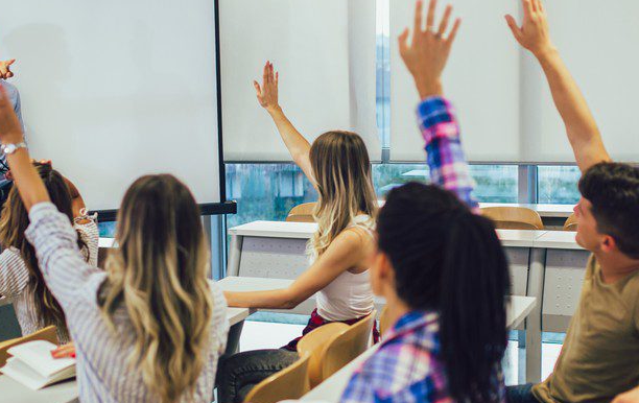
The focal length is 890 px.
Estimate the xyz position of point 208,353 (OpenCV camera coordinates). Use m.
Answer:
(-0.25, 0.34, 1.96)

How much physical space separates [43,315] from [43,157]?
289 centimetres

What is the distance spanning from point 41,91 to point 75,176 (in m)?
0.57

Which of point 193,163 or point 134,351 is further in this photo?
point 193,163

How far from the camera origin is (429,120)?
185 cm

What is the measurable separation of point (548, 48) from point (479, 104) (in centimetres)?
347

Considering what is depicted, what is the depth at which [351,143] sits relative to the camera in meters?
2.97

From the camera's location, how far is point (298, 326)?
5956 mm

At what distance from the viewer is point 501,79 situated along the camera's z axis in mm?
5727

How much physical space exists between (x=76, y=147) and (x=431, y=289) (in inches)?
179

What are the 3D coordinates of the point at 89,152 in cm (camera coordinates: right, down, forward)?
(-146, -31, 559)

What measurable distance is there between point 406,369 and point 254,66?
519cm

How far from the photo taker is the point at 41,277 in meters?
2.76

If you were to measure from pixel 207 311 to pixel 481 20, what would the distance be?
426cm

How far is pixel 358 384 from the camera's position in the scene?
4.32 feet

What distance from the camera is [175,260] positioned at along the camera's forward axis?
6.00ft

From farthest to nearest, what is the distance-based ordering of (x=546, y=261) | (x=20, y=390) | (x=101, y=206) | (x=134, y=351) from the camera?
(x=101, y=206)
(x=546, y=261)
(x=20, y=390)
(x=134, y=351)

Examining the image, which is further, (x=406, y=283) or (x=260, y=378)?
(x=260, y=378)

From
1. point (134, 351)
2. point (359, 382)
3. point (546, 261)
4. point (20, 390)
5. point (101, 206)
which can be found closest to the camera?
point (359, 382)

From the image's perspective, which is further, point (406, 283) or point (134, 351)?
point (134, 351)

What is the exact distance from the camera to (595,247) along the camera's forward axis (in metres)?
2.12

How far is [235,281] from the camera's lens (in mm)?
3609

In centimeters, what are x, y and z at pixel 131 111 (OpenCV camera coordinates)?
(-121, -58, 566)
